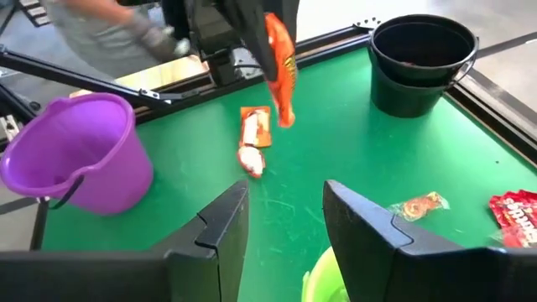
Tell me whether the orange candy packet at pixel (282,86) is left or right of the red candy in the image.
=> Left.
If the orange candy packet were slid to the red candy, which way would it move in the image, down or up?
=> Down.
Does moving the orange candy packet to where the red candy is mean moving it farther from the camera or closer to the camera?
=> Farther.
